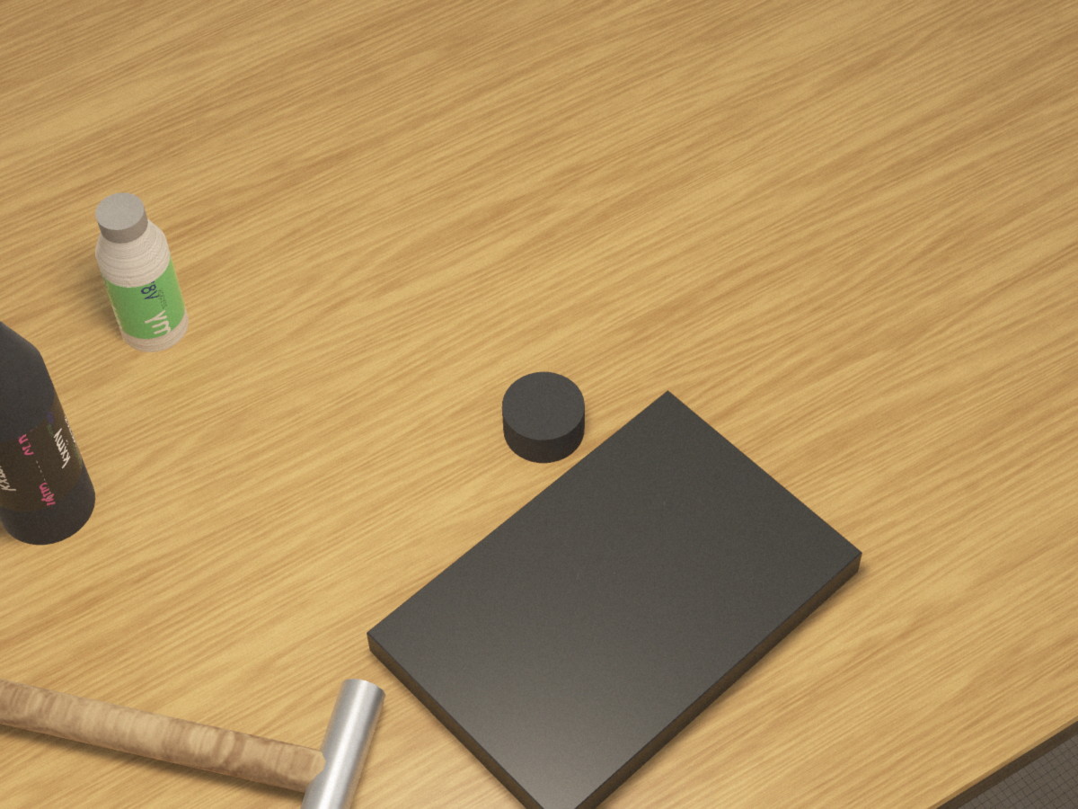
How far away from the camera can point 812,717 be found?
1115 millimetres

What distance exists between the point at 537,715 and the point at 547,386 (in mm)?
226

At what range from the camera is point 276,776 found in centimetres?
107.9

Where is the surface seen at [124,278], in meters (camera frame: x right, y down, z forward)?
(-0.260, -0.079, 1.207)

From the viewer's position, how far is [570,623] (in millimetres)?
1125

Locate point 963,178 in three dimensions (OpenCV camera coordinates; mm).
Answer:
(296, -158, 1344)

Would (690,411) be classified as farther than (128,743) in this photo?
Yes

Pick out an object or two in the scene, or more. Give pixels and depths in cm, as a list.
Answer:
- box [613,608]: 113.0 cm
- bottle [139,275]: 120.7 cm

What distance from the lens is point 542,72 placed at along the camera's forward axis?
1.409 metres

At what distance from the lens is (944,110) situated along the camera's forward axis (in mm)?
1381

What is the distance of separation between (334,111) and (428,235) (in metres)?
0.137

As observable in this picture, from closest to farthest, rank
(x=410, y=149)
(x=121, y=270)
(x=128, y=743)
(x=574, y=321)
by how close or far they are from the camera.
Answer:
(x=128, y=743), (x=121, y=270), (x=574, y=321), (x=410, y=149)

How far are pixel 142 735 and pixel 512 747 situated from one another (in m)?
0.210

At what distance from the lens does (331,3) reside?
57.24 inches

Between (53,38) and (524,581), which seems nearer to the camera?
(524,581)

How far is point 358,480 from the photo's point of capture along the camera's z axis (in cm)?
121.3

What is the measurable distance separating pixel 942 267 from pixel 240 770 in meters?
0.575

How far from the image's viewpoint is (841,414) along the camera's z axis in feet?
4.048
